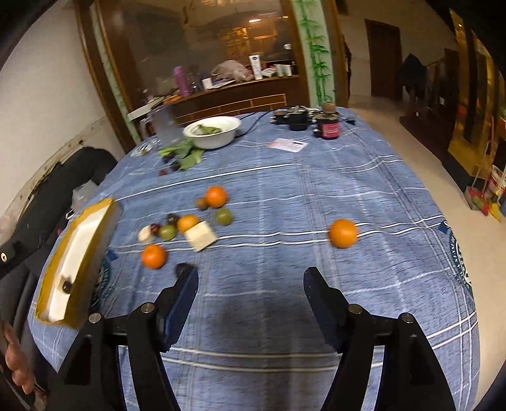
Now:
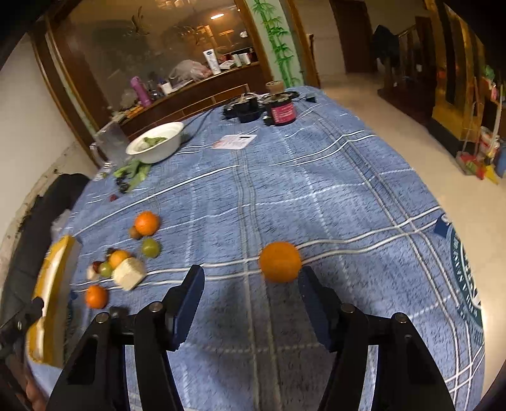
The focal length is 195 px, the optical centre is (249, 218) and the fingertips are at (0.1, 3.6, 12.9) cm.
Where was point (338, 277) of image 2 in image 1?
[379, 245]
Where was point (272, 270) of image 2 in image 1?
[340, 237]
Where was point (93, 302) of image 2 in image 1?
[150, 261]
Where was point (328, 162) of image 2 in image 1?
[367, 174]
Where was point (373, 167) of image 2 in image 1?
[399, 182]
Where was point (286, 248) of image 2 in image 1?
[350, 222]
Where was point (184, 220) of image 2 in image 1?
[253, 199]
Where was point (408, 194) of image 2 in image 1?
[422, 204]
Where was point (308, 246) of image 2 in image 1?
[360, 225]
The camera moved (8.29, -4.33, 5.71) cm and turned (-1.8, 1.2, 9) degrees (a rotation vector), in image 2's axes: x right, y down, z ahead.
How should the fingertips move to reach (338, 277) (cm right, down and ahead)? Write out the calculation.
Same point in image 1: (379, 245)
Lens distortion: noticeable, but triangulation still works here
Without the rotation = (379, 245) rotated by (1.8, -1.2, -9) degrees = (375, 218)
Parallax in y = 218 - 277 = -59 px
Pixels from centre = 218 - 218 = 0 px
Depth = (focal length * move down - pixels from centre * move ahead) / parallax = (195 * (-4.33) - 0 * 5.71) / (-59) = (-844.35 - 0) / (-59) = -844.35 / (-59) = 14.3 cm
Right of the camera ≈ 7.3 cm
Down from the camera ≈ 4.8 cm
Offset = (right, down, depth) - fingertips = (7.3, 4.8, 14.3) - (0.1, 3.6, 12.9) = (7.2, 1.2, 1.4) cm
Between the fingers? no
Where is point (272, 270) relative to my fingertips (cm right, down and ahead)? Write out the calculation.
Same point in image 1: (340, 237)
Lens distortion: too large to triangulate
Estimated depth ≈ 14.8 cm
Right of the camera ≈ 1.7 cm
Down from the camera ≈ 4.1 cm
Offset = (right, down, depth) - fingertips = (1.7, 4.1, 14.8) - (0.1, 3.6, 12.9) = (1.6, 0.5, 1.9) cm
Between the fingers? no
